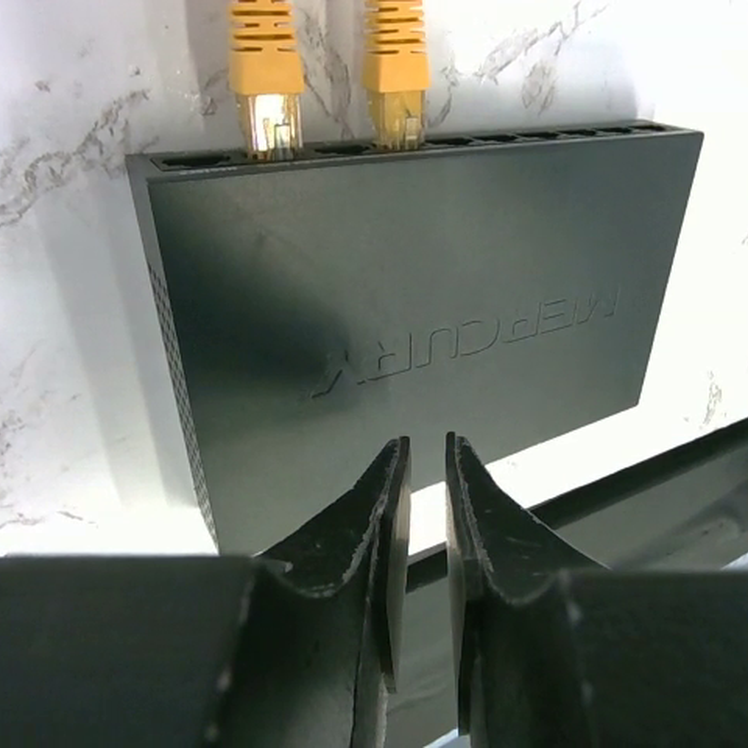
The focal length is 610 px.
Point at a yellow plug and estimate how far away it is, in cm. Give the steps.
Pixel: (264, 61)
Edges: (229, 80), (303, 80)
Span in pixels = 303 − 229 = 74 px
Actual span ≈ 1.4 cm
Distance from the camera = focal length × actual span ÷ span in pixels = 610 × 1.4 ÷ 74 = 11.5 cm
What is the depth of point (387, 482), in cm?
11.5
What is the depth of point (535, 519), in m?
0.098
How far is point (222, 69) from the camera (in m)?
0.131
